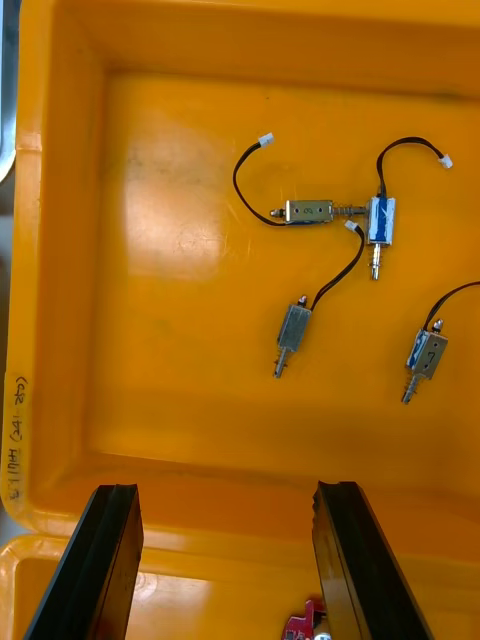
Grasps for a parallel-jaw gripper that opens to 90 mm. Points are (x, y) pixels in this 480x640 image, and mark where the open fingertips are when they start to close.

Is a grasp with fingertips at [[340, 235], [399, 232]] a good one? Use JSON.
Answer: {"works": true}

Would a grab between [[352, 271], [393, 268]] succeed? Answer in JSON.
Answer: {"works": true}

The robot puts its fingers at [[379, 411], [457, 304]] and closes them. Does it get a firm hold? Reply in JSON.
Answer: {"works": true}

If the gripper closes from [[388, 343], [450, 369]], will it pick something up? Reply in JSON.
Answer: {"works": true}

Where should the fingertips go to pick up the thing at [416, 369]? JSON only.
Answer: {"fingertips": [[392, 351], [443, 368]]}

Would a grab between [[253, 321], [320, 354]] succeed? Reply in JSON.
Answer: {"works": true}

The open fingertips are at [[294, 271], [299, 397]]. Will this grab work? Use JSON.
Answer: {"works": true}

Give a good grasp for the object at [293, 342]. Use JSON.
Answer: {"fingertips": [[261, 332], [312, 350]]}

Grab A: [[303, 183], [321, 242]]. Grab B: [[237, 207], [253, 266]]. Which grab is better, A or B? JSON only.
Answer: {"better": "A", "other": "slips"}

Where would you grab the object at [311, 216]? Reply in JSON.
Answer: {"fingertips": [[283, 193], [287, 239]]}

